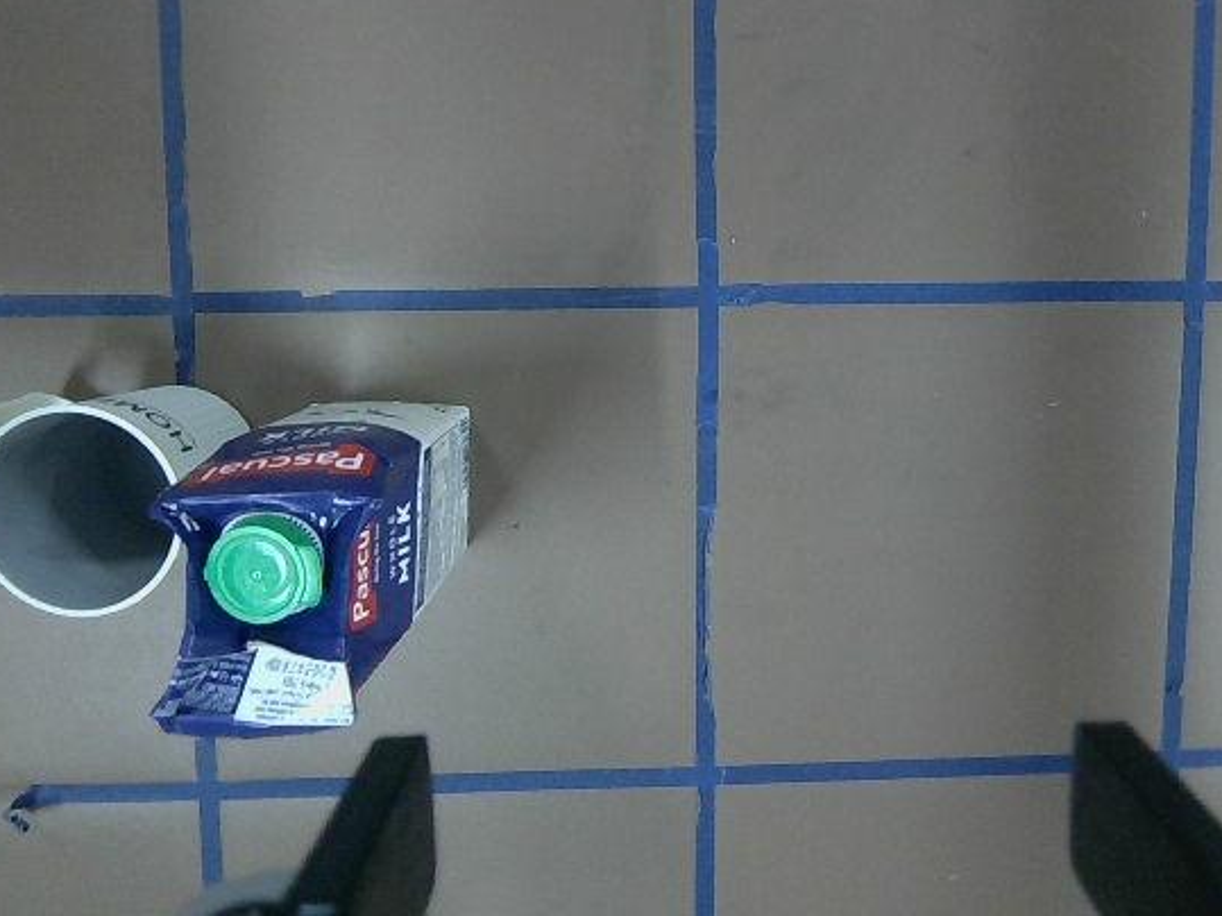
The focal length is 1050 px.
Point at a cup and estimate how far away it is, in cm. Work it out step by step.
Pixel: (62, 511)
Edge pixels: (92, 397), (104, 616)
Size in the image = √((104 - 92)² + (616 - 397)²) = 219 px
Real size ≈ 8.6 cm
Depth = focal length × real size / size in the image = 1050 × 8.6 / 219 = 41.2 cm
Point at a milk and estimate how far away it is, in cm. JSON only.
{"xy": [302, 563], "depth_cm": 31.1}
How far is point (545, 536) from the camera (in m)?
0.51
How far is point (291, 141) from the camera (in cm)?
48.6
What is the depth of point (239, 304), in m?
0.49
